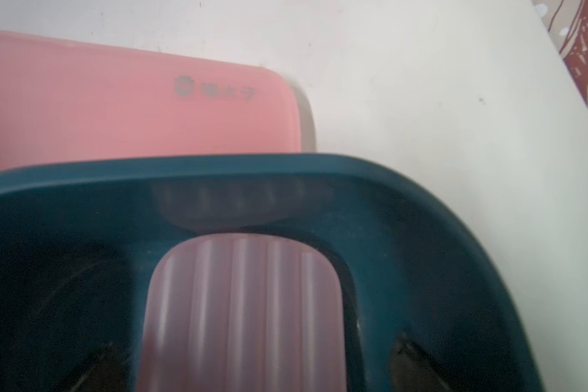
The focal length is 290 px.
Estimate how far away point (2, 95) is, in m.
0.122
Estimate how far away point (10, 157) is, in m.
0.115
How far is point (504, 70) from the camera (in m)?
0.198
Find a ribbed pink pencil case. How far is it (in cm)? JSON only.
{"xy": [244, 293], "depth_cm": 10.5}
